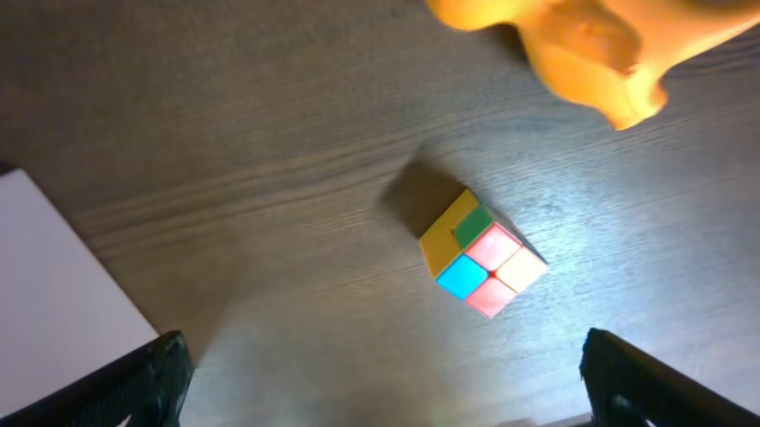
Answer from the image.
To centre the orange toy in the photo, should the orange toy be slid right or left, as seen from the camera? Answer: left
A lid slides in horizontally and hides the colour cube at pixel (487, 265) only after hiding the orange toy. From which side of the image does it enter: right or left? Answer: right
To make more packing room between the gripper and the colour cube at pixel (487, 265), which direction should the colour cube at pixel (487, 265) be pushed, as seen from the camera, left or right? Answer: right
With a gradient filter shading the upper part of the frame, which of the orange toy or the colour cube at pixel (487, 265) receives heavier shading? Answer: the orange toy
